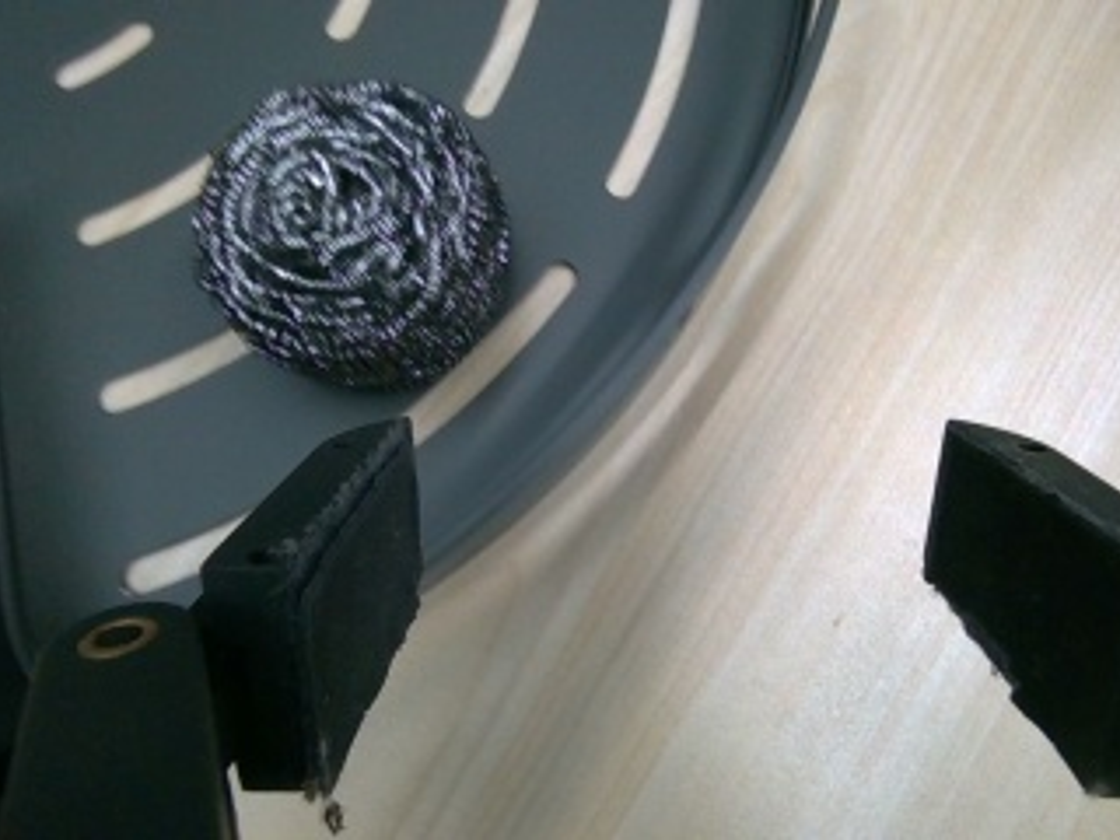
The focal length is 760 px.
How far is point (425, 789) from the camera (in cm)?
15.6
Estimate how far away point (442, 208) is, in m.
0.14
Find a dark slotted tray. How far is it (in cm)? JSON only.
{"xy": [117, 481], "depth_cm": 16.5}
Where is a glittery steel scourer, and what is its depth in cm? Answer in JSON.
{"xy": [355, 225], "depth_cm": 13.4}
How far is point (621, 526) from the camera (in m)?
0.17
